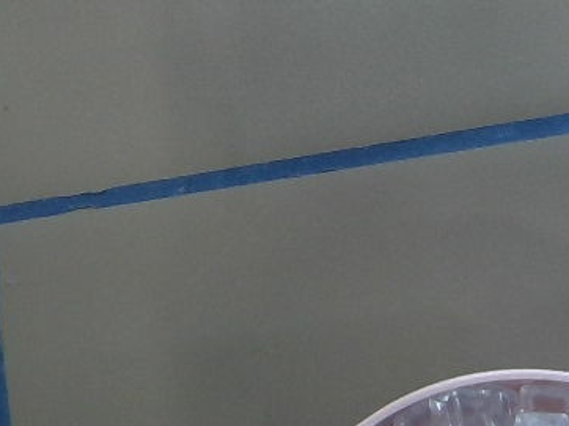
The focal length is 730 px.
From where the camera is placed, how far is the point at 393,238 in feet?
1.195

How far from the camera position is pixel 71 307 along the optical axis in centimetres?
39.8

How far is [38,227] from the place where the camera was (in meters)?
0.403

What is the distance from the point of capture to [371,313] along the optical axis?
14.39 inches

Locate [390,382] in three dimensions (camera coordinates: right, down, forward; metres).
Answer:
(0.053, 0.085, 0.363)

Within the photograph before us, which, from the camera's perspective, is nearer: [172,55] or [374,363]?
[374,363]

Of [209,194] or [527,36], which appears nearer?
[527,36]

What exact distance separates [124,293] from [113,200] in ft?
0.163

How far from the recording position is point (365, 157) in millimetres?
368

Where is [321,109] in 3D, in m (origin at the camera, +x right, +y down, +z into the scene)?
(0.019, -0.054, 0.373)

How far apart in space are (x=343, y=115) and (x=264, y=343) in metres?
0.124

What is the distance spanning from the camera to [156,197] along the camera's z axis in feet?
1.278

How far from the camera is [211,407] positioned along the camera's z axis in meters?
0.381

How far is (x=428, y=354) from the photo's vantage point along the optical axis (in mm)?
359

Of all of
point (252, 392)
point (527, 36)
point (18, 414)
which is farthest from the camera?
point (18, 414)

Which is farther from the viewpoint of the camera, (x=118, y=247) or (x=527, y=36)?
(x=118, y=247)

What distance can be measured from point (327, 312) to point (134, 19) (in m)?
0.188

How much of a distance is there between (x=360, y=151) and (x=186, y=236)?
0.334ft

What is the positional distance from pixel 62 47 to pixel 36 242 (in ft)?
0.352

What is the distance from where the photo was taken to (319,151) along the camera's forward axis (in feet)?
1.223

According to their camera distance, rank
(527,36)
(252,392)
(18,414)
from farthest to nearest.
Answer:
(18,414)
(252,392)
(527,36)

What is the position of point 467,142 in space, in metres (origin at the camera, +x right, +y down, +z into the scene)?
(0.092, -0.035, 0.358)
